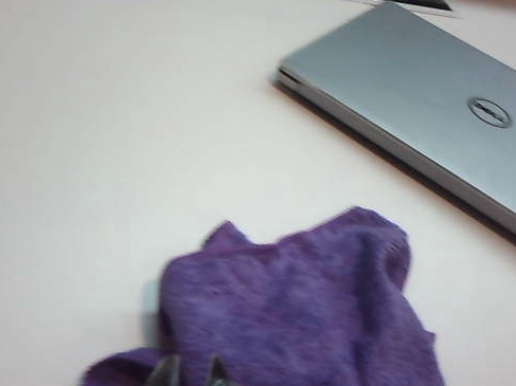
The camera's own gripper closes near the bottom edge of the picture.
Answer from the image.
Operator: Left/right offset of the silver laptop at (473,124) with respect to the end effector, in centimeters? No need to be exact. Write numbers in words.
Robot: Right by twenty-one centimetres.
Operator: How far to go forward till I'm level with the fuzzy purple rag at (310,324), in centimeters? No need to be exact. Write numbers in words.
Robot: Eleven centimetres.
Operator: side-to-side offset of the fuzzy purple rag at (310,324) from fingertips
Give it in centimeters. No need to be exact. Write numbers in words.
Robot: Right by four centimetres.
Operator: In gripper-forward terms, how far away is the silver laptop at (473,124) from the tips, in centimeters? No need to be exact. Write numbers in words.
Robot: Thirty-three centimetres.
